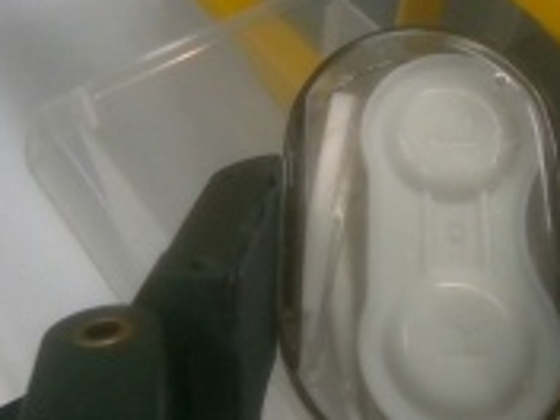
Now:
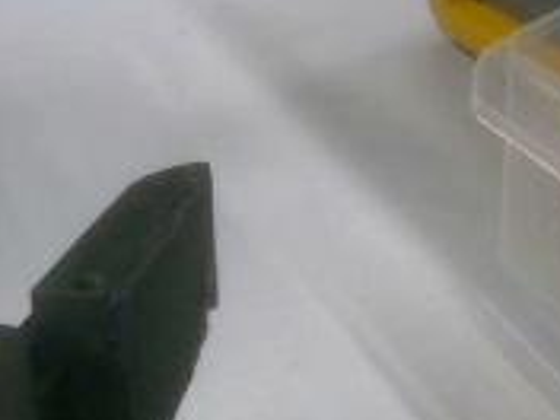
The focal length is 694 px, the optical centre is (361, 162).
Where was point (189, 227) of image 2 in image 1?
on the gripper
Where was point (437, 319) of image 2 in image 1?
hidden
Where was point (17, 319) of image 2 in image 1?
out of view
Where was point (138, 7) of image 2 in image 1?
out of view
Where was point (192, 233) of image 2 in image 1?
on the gripper
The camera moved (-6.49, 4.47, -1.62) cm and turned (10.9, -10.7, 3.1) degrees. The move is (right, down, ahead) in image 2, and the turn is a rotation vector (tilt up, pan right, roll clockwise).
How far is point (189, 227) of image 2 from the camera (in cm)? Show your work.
Same point in image 1: it moves with the camera, so can't triangulate
Depth ≈ 6.9 cm
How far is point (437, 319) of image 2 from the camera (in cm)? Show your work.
Same point in image 1: hidden, so can't triangulate
Depth ≈ 22.8 cm
